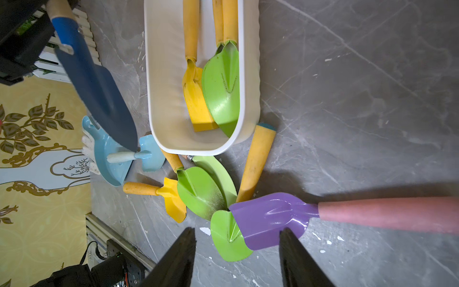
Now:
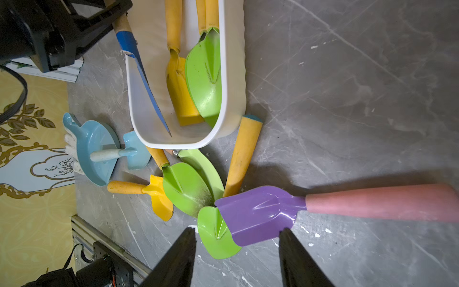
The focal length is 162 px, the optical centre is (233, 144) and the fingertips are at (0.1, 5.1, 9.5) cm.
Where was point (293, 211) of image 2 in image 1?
[305, 218]
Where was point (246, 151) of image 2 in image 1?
[260, 159]
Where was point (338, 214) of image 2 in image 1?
[350, 222]
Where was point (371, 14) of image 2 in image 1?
[385, 29]
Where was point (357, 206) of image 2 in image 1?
[370, 215]
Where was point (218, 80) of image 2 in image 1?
[234, 90]
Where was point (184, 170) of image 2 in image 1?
[198, 174]
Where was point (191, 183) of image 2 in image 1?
[205, 187]
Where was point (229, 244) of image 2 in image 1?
[241, 248]
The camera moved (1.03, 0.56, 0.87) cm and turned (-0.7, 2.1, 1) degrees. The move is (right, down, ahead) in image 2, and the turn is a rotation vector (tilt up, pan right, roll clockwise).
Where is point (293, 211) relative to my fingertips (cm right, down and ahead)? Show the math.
Match in image 1: (305, 218)
Lens distortion: small
With the camera's turn undone = (305, 218) rotated by (0.7, -2.1, -1) degrees = (299, 213)
Disparity in x = 299 - 293 = 6 px, too small to triangulate
Estimated depth ≈ 18.3 cm
Right of the camera ≈ 6.8 cm
Down from the camera ≈ 7.1 cm
From the fingertips = (right, down, depth) - fingertips = (6.8, 7.1, 18.3) - (0.1, 5.1, 9.5) = (6.7, 2.0, 8.8) cm
Between the fingers? no
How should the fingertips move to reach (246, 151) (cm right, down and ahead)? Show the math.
Match in image 1: (260, 159)
Lens distortion: small
With the camera's turn undone = (260, 159) rotated by (0.7, -2.1, -1) degrees = (254, 157)
Disparity in x = 254 - 246 = 8 px, too small to triangulate
Estimated depth ≈ 18.8 cm
Right of the camera = (x - centre x) × depth / focal length = (246 - 233) × 18.8 / 162 = 1.5 cm
Down from the camera = (y - centre y) × depth / focal length = (151 - 144) × 18.8 / 162 = 0.8 cm
From the fingertips = (right, down, depth) - fingertips = (1.5, 0.8, 18.8) - (0.1, 5.1, 9.5) = (1.4, -4.3, 9.3) cm
Between the fingers? no
